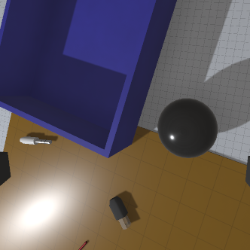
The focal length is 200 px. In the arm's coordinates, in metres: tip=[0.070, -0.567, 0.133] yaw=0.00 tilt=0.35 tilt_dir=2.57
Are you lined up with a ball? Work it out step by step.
Ball: pixel (187, 128)
Where the gripper would land: (174, 127)
Gap right in the picture ≈ 0.013 m
Gap up in the picture ≈ 0.000 m
Picture right, in the arm's axes = (cos(yaw), sin(yaw)) = (cos(0.00), sin(0.00)) = (1.000, 0.000)
Picture up, in the arm's axes = (-sin(yaw), cos(yaw)) = (0.000, 1.000)
Move = gap right * picture right + gap up * picture up = 0.013 * (1.000, 0.000) + 0.000 * (0.000, 1.000) = (0.013, 0.000) m
Target = tip + move = (0.070, -0.567) + (0.013, 0.000) = (0.083, -0.567) m
Length of the move = sqrt(0.013^2 + 0.000^2) = 0.013 m
Lined up (within 0.02 m)? 0.013 < 0.02, so yes
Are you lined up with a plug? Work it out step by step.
Plug: pixel (120, 212)
Where the gripper would land: (174, 127)
Gap right in the picture ≈ -0.083 m
Gap up in the picture ≈ -0.128 m
Picture right, in the arm's axes = (cos(yaw), sin(yaw)) = (cos(0.00), sin(0.00)) = (1.000, 0.000)
Picture up, in the arm's axes = (-sin(yaw), cos(yaw)) = (0.000, 1.000)
Move = gap right * picture right + gap up * picture up = -0.083 * (1.000, 0.000) + (-0.128) * (0.000, 1.000) = (-0.083, -0.128) m
Target = tip + move = (0.070, -0.567) + (-0.083, -0.128) = (-0.013, -0.695) m
Length of the move = sqrt((-0.083)^2 + (-0.128)^2) = 0.153 m
Lined up (within 0.02 m)? 0.153 >= 0.02, so no
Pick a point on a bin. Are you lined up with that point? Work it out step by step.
Bin: pixel (89, 23)
Where the gripper would land: (174, 127)
Gap right in the picture ≈ -0.142 m
Gap up in the picture ≈ 0.141 m
Picture right, in the arm's axes = (cos(yaw), sin(yaw)) = (cos(0.00), sin(0.00)) = (1.000, 0.000)
Picture up, in the arm's axes = (-sin(yaw), cos(yaw)) = (0.000, 1.000)
Move = gap right * picture right + gap up * picture up = -0.142 * (1.000, 0.000) + 0.141 * (0.000, 1.000) = (-0.142, 0.141) m
Target = tip + move = (0.070, -0.567) + (-0.142, 0.141) = (-0.072, -0.426) m
Length of the move = sqrt((-0.142)^2 + 0.141^2) = 0.200 m
Lined up (within 0.02 m)? 0.200 >= 0.02, so no
